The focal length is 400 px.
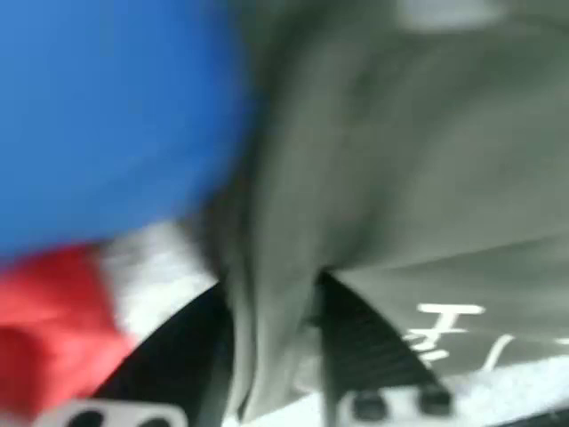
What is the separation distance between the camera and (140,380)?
0.084m

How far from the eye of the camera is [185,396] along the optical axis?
81mm

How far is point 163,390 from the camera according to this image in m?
0.082

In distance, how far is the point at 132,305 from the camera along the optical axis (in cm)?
12.2

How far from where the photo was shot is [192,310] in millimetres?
106

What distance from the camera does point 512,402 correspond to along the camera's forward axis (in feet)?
0.753

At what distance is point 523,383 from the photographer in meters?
0.212
